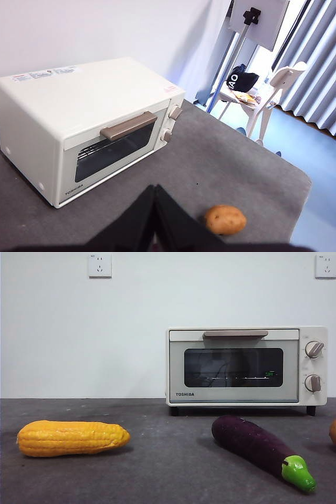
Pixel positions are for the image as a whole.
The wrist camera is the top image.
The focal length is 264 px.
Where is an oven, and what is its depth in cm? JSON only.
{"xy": [89, 125], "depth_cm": 44.4}
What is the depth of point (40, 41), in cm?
71.6
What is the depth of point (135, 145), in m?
0.624
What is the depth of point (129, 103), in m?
0.532
